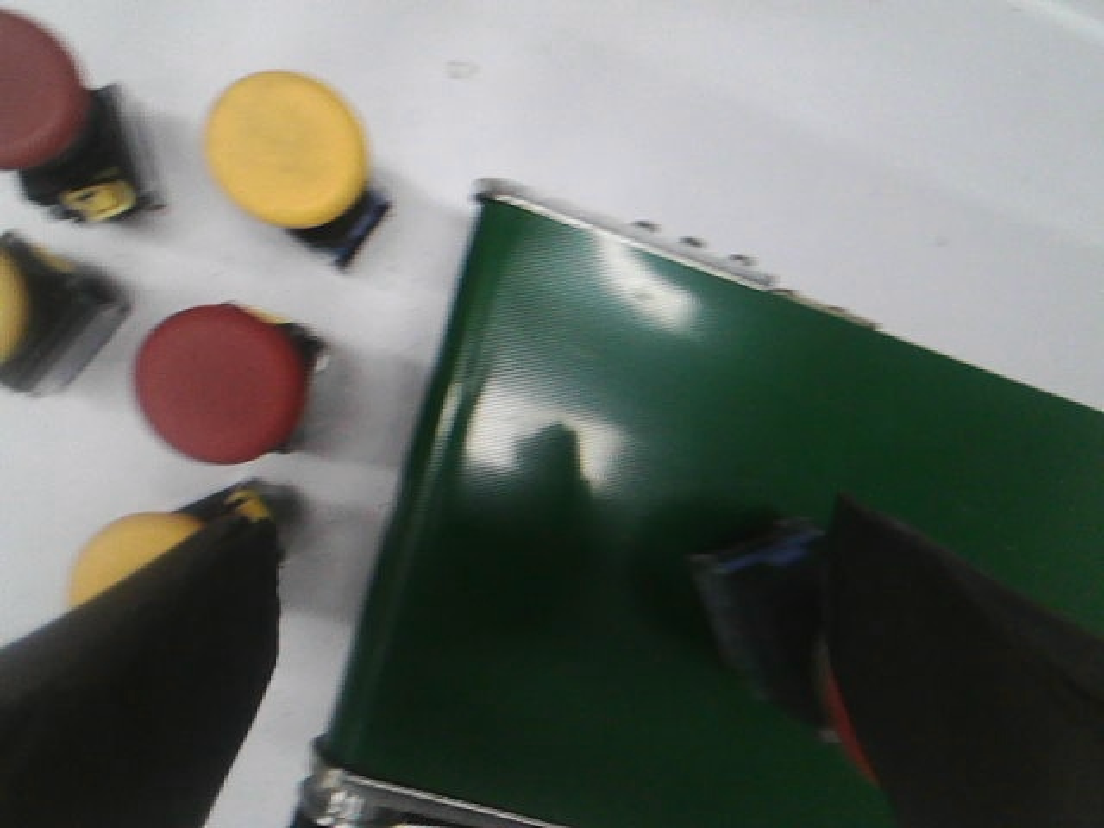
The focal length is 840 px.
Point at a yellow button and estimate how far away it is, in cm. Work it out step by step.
Location: (285, 138)
Endpoints: (230, 197), (344, 102)
Span in the image = sqrt((344 - 230)^2 + (197 - 102)^2) = 148 px
True span: about 3.6 cm
Distance from the camera = focal length * true span / span in the image = 840 * 3.6 / 148 = 20.4 cm
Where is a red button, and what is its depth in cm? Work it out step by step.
Location: (219, 378)
Endpoints: (142, 347), (299, 422)
Span in the image = sqrt((299 - 142)^2 + (422 - 347)^2) = 174 px
True span: about 3.9 cm
Distance from the camera = focal length * true span / span in the image = 840 * 3.9 / 174 = 18.8 cm
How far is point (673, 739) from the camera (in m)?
0.222
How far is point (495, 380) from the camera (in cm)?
21.5
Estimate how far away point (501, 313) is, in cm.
21.6
